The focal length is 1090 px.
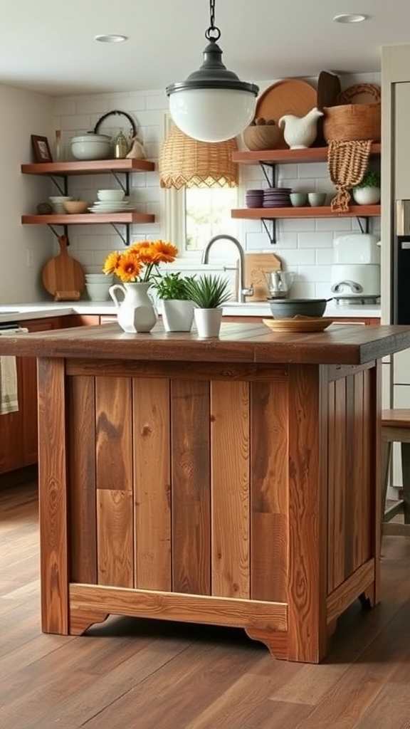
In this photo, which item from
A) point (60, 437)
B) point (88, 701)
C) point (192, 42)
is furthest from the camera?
point (192, 42)

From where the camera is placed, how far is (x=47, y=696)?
297 cm

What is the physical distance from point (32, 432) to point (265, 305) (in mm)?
1461

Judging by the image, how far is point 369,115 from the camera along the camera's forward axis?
18.9ft

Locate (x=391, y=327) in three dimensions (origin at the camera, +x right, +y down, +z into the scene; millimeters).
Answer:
(653, -128, 3820)

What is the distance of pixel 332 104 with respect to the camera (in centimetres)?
612

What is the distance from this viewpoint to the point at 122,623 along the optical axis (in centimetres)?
363

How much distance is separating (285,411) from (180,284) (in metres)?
0.59

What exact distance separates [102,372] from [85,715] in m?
1.05

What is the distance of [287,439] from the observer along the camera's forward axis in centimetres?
322

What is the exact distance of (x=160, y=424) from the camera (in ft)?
11.1

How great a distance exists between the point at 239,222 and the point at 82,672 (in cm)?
389

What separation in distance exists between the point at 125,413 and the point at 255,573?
63 cm

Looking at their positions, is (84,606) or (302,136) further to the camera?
(302,136)

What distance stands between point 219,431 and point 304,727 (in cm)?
93

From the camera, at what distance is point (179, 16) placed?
16.1 feet

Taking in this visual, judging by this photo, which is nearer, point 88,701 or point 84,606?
point 88,701

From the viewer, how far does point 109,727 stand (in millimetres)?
2760

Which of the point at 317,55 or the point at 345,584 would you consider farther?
the point at 317,55

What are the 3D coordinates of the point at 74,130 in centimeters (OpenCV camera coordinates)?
(-84, -151, 705)

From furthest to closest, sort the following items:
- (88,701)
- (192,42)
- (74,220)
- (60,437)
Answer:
(74,220) > (192,42) > (60,437) > (88,701)

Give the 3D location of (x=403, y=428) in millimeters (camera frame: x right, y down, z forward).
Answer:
(786, 253, 4336)

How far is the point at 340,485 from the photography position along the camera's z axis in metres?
3.44
